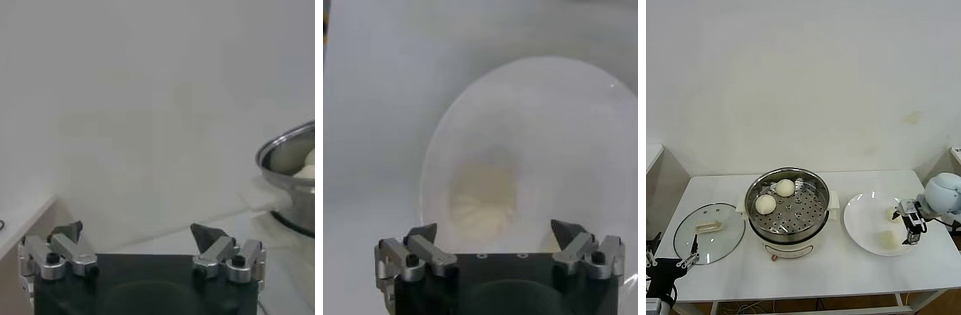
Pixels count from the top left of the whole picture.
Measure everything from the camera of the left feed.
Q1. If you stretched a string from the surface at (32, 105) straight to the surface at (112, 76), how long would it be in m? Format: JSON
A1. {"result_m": 0.223}

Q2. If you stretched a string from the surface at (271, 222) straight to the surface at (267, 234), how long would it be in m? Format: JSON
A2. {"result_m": 0.019}

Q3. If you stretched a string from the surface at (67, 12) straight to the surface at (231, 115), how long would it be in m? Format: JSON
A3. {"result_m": 0.467}

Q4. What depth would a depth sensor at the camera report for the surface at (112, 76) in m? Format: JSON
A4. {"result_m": 0.685}

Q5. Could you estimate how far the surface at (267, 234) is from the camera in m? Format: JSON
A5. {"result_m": 0.405}

